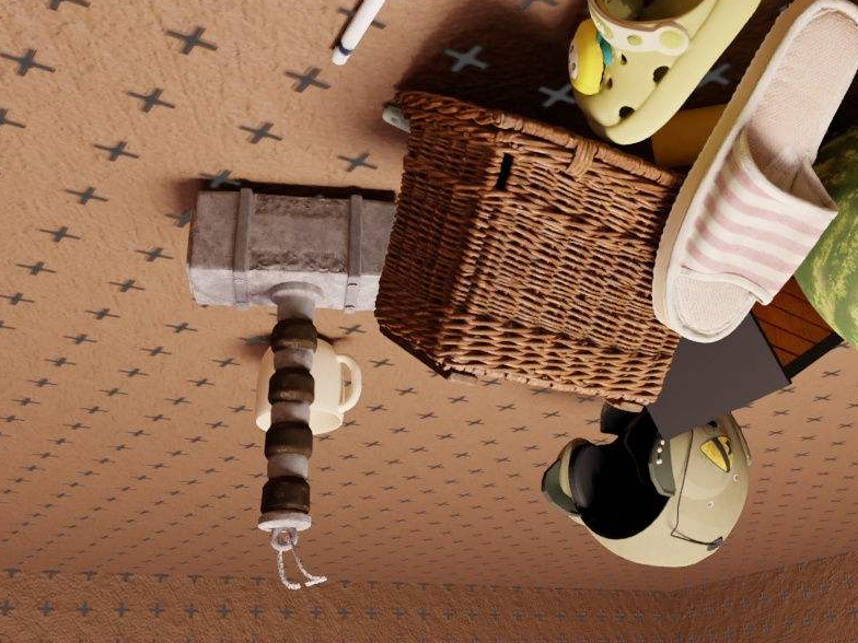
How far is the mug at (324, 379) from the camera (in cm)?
115.7
